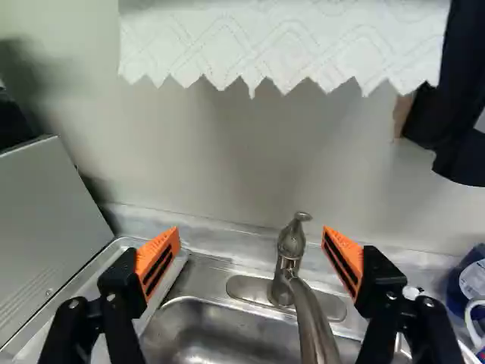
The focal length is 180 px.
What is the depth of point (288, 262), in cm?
31.2
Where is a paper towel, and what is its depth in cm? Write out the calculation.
Pixel: (276, 42)
Opposite edges: (120, 48), (440, 48)
Apparent size = 440 - 120 = 320 px
True size ≈ 19.7 cm
Depth = focal length · true size / apparent size = 180 · 19.7 / 320 = 11.1 cm
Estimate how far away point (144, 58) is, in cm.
12.2
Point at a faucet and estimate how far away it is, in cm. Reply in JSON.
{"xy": [290, 266], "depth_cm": 31.5}
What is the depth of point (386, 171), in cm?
31.3
